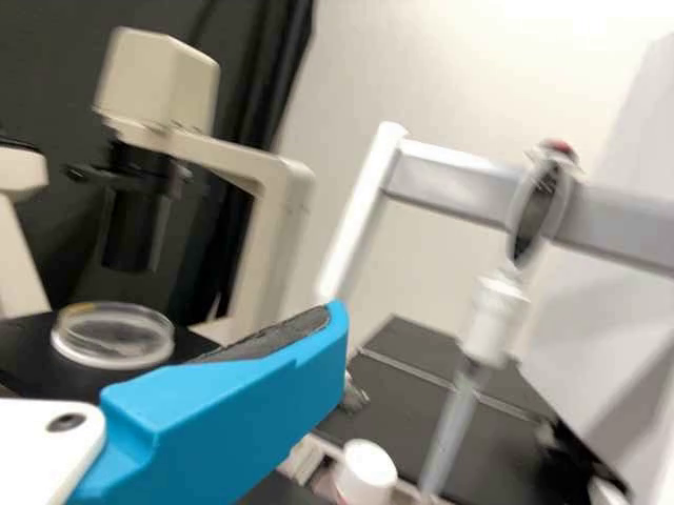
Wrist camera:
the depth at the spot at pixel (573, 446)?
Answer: 49.2 centimetres
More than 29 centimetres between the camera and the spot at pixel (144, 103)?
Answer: Yes
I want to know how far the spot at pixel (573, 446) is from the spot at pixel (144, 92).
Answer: 52.9 centimetres
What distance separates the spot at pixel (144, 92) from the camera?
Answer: 38.6 centimetres
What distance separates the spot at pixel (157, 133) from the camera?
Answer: 38.6 centimetres
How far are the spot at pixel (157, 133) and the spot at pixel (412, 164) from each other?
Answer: 21.1 centimetres
